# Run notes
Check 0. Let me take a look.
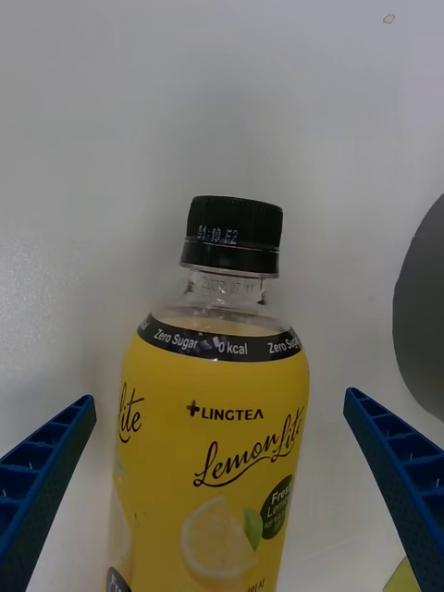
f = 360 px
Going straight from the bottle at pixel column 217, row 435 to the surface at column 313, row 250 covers 10 cm.
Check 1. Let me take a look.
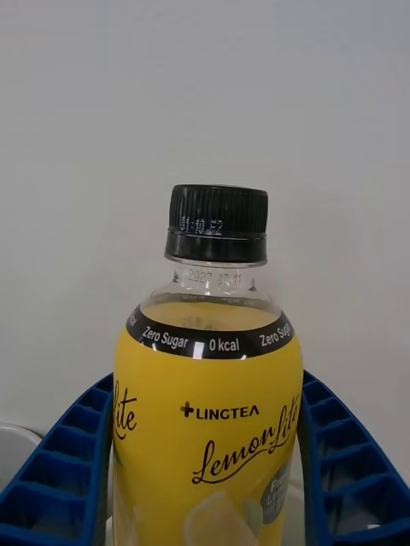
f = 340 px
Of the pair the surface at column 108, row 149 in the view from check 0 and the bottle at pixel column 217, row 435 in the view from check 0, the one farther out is the surface at column 108, row 149 in the view from check 0.
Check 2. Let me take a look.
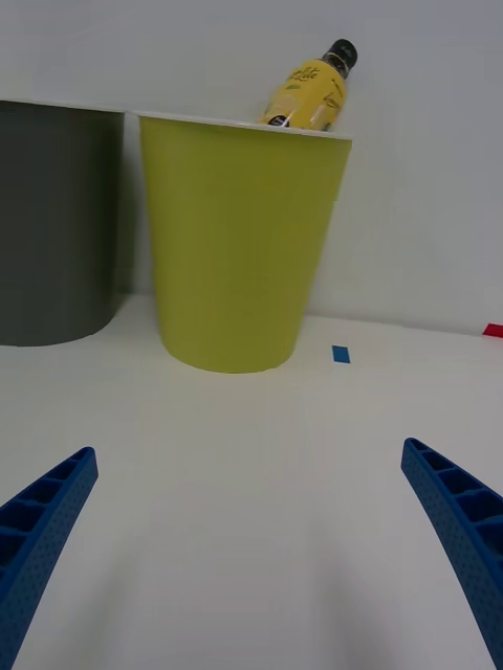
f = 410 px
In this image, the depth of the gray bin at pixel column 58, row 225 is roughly 38 cm.
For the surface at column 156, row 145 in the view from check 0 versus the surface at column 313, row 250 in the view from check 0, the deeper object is the surface at column 313, row 250 in the view from check 0.
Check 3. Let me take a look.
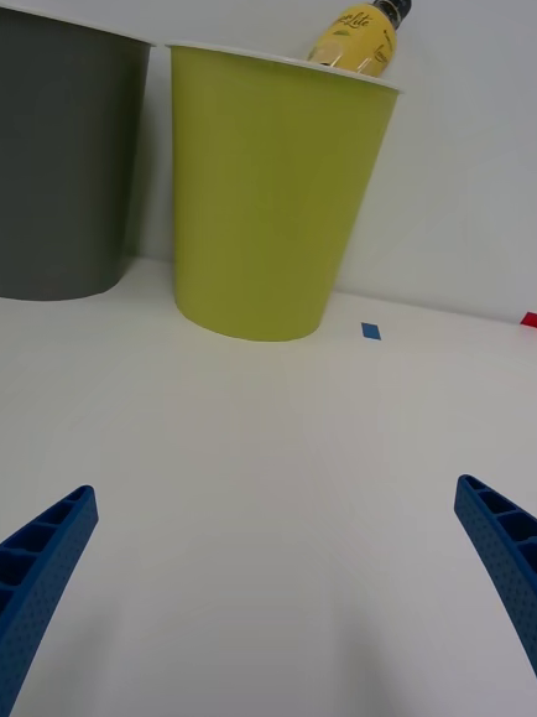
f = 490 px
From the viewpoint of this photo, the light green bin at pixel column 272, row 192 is 38 cm away.
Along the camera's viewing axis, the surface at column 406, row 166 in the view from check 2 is 48 cm out.
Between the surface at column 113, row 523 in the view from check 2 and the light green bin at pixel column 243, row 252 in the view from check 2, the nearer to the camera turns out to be the surface at column 113, row 523 in the view from check 2.
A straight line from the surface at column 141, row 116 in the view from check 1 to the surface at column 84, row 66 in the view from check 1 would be 5 cm long.
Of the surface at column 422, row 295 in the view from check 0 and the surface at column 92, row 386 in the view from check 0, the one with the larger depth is the surface at column 422, row 295 in the view from check 0.
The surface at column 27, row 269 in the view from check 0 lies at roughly 13 cm from the camera.
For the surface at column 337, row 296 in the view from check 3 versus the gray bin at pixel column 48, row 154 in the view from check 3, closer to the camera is the gray bin at pixel column 48, row 154 in the view from check 3.
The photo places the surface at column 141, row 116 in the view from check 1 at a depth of 21 cm.
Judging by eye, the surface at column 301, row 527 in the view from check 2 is 27 cm from the camera.
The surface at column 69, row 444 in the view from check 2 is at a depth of 31 cm.
